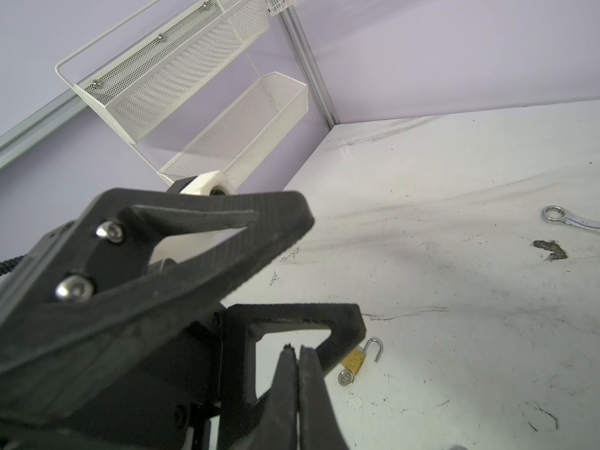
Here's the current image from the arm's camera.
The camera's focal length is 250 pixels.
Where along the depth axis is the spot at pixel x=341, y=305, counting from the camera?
Around 12.3cm.
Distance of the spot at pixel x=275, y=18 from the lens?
It's about 61.6cm away.
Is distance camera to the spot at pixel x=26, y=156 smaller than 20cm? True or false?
False
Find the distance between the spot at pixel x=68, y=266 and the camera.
Somewhere near 6.9cm.
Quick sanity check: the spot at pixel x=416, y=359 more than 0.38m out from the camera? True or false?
False
